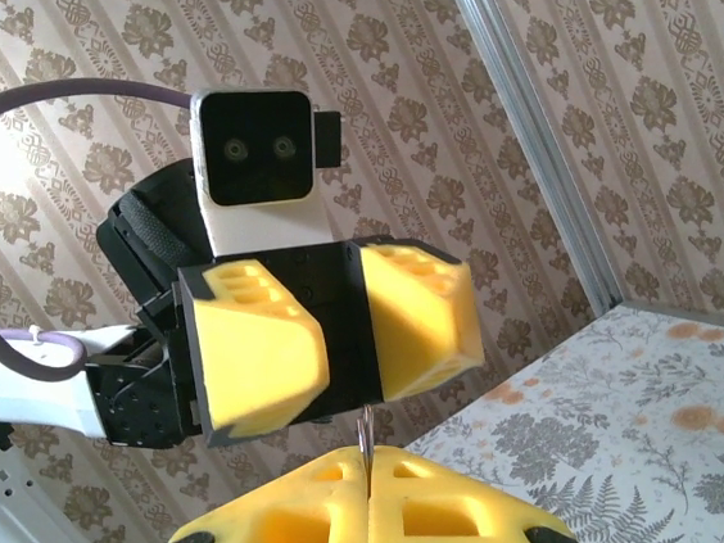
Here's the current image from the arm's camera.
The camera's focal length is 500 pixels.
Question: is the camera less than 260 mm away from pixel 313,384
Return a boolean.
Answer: True

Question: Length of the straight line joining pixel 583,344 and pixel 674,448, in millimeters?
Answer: 274

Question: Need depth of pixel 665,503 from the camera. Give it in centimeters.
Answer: 45.1

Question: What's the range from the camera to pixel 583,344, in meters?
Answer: 0.767

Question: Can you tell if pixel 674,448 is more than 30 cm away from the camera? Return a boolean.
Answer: True

